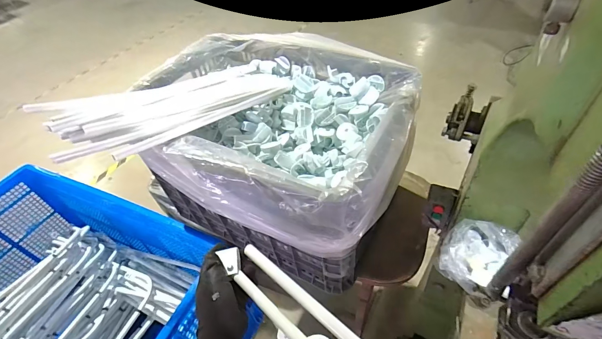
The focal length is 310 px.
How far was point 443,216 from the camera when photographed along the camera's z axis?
0.650 m

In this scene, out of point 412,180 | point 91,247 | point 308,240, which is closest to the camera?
point 308,240

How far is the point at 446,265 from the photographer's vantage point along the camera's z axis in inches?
21.36

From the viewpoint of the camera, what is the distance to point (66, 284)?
1.096 metres

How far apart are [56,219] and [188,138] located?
4.240 ft

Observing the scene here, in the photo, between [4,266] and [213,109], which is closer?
[213,109]

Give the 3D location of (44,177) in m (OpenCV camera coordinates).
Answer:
(-1.099, 0.036, 1.341)

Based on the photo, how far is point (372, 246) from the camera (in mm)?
819

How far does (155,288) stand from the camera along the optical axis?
116.7cm

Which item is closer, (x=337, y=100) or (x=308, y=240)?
(x=308, y=240)

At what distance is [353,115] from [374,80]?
112 mm

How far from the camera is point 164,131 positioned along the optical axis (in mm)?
622

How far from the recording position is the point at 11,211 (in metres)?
1.318

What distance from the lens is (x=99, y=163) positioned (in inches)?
94.30

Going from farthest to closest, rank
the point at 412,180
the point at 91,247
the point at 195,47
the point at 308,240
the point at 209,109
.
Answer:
the point at 91,247
the point at 412,180
the point at 195,47
the point at 209,109
the point at 308,240

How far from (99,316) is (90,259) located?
0.681 ft

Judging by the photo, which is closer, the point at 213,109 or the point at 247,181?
the point at 247,181

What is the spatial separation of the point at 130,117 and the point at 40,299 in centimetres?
85.5

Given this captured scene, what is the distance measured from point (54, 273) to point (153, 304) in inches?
13.55

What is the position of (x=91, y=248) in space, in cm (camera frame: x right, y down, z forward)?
(-80.3, 30.2, 119.9)

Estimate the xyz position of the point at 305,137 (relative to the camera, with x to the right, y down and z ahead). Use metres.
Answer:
(0.010, -0.073, 0.706)

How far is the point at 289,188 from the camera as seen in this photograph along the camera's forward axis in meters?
0.498

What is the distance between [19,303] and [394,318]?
129.2 centimetres
